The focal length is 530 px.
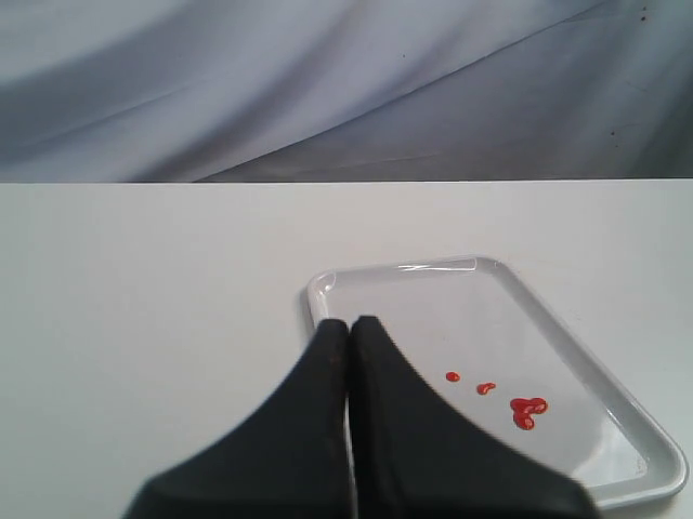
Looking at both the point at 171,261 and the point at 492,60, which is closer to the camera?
the point at 171,261

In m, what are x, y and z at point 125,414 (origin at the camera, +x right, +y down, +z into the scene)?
(-0.140, 0.115, 0.345)

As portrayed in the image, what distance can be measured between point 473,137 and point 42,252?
92.0 centimetres

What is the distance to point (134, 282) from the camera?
0.475 meters

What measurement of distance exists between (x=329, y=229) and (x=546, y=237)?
0.227m

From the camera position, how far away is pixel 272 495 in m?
0.053

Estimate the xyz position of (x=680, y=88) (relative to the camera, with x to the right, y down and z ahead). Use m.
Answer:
(0.748, -0.329, 1.199)

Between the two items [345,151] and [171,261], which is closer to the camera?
[171,261]

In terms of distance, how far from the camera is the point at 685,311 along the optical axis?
1.476 ft

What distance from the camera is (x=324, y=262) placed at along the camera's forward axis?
51.1cm

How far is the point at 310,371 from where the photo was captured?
0.297ft

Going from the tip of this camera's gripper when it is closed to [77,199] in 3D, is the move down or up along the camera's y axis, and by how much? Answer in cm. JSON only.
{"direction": "up", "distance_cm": 7.4}

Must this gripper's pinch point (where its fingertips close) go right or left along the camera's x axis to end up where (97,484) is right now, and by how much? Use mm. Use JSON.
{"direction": "left", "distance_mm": 139}

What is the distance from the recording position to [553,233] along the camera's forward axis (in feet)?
1.872

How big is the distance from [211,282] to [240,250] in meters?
0.061

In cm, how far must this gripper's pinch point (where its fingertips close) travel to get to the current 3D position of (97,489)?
25.1

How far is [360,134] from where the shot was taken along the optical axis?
1.145 m

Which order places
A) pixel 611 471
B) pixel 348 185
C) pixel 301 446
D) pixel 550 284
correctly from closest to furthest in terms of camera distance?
1. pixel 301 446
2. pixel 611 471
3. pixel 550 284
4. pixel 348 185

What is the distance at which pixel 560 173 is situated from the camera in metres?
1.255

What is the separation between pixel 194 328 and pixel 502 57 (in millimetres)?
940

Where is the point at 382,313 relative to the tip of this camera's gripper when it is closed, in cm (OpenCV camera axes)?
(3.0, 3.2, 31.8)

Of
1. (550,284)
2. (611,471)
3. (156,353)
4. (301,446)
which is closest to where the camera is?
(301,446)

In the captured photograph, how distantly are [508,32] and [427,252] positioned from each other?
75.4 centimetres

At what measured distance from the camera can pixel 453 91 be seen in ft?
3.725

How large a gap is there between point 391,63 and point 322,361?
3.478 feet

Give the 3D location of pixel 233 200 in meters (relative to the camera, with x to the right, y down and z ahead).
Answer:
(-0.130, -0.041, 0.628)
